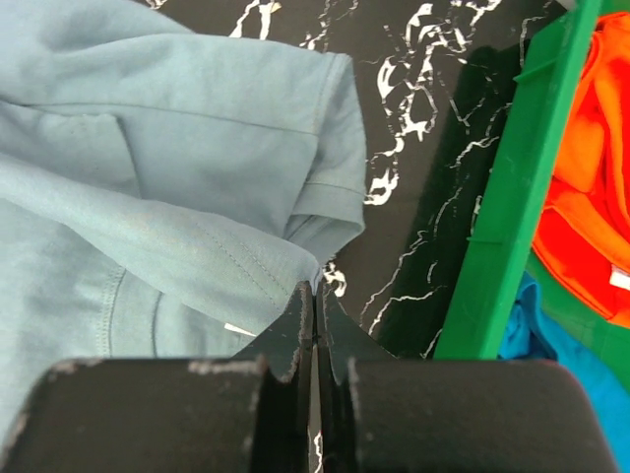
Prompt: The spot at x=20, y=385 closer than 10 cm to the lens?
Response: Nope.

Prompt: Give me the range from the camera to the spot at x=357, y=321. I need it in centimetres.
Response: 26.4 cm.

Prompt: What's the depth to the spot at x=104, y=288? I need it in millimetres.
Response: 211 mm.

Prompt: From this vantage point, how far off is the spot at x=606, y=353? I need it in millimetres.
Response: 327 mm.

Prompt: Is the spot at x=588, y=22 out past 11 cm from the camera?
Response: Yep.

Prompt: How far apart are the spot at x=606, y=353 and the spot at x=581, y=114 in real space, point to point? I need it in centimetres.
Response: 20.4 cm.

